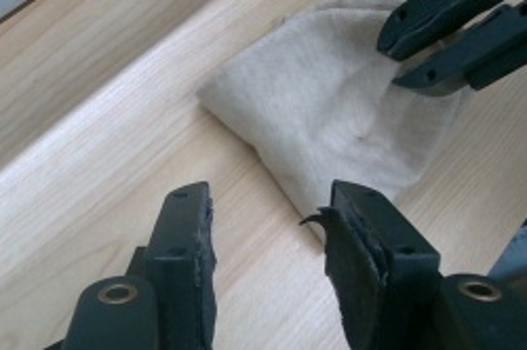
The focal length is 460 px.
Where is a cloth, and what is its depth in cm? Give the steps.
Position in the image: (302, 93)
Edge pixels: (282, 25), (399, 188)
Size in the image = √((399 − 282)² + (188 − 25)²) = 201 px
Physical size ≈ 8.2 cm
Distance = focal length × physical size / size in the image = 460 × 8.2 / 201 = 18.8 cm
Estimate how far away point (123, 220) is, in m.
0.17
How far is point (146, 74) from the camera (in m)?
0.19
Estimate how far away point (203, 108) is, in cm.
19.2
